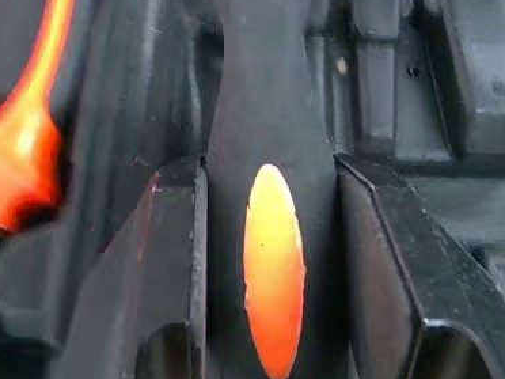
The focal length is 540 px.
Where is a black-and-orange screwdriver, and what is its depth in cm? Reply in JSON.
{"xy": [270, 227], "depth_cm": 7.7}
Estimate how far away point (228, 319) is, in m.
0.078
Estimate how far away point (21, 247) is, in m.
0.115
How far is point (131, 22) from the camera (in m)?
0.130
